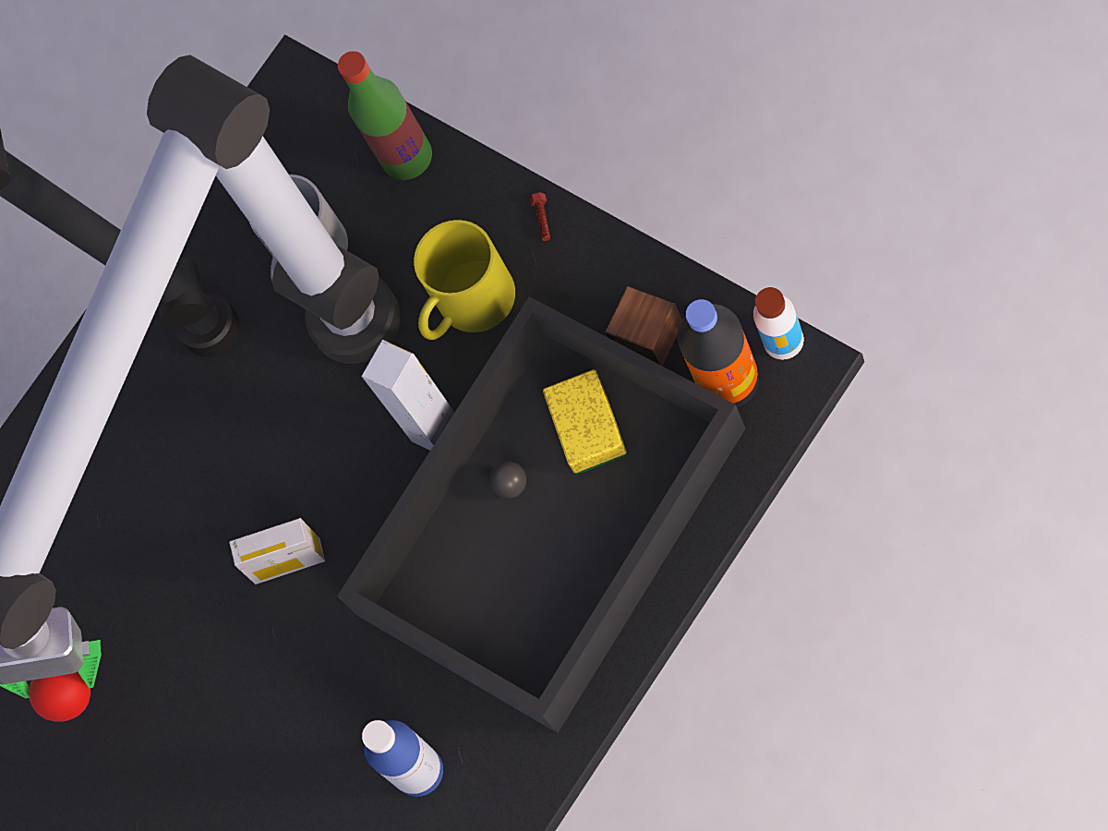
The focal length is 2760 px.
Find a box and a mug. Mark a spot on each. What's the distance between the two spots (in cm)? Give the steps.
Box: at (408, 393), depth ≈ 283.7 cm
Mug: at (463, 279), depth ≈ 304.8 cm
Gap across the image ≈ 13.7 cm
Depth gap = 304.8 − 283.7 = 21.1 cm
Straight-line distance = √(gap across the image² + depth gap²) = √(13.7² + 21.1²) = 25.2 cm
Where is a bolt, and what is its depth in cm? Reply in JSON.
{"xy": [539, 204], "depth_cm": 305.1}
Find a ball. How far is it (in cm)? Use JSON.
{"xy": [508, 479], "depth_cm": 291.7}
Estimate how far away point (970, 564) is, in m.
3.560
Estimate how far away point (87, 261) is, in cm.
397.5
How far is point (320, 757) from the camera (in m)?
2.900
